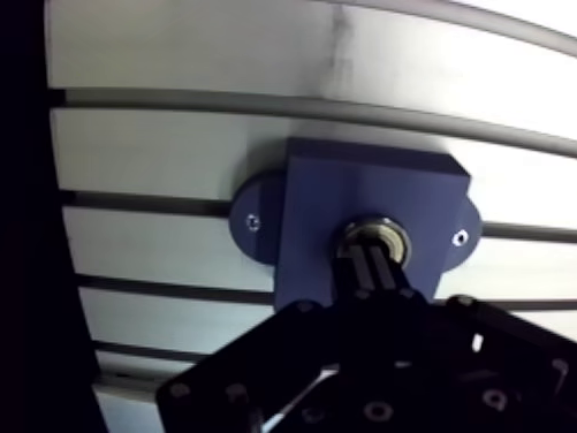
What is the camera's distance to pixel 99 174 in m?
0.190

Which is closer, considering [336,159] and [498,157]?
[336,159]

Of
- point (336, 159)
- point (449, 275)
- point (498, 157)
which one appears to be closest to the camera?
point (336, 159)

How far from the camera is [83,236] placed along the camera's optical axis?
0.676 feet

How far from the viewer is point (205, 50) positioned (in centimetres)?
16.6

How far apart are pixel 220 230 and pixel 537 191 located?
0.160 metres

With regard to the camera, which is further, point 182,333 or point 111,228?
point 182,333

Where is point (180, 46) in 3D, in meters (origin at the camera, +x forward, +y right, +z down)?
(0.164, -0.043, -0.068)

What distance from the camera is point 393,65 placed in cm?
17.0

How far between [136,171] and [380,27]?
0.400 ft

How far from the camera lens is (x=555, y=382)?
97 millimetres

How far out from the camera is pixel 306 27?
16.2cm

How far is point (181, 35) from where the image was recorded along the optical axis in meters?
0.162

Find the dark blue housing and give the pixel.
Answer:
[312, 196]

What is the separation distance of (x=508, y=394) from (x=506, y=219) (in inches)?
5.72

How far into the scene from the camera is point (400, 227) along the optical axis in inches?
6.92

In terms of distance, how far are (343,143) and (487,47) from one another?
0.077 m

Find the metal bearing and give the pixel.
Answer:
(393, 240)

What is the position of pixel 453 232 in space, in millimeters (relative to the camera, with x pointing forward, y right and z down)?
(179, 70, 7)
